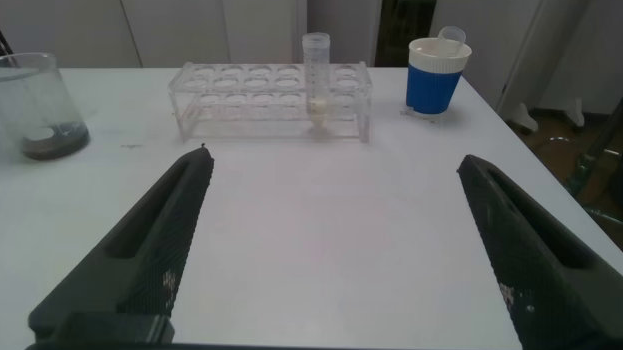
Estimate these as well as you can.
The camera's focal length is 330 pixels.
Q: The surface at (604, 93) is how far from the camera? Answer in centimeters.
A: 173.2
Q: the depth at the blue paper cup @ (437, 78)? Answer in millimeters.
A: 414
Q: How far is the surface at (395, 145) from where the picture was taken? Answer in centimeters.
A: 40.7
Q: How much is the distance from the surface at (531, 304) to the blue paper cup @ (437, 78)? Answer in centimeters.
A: 38.2
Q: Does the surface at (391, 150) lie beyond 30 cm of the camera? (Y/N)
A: Y
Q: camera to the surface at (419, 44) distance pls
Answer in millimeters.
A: 436
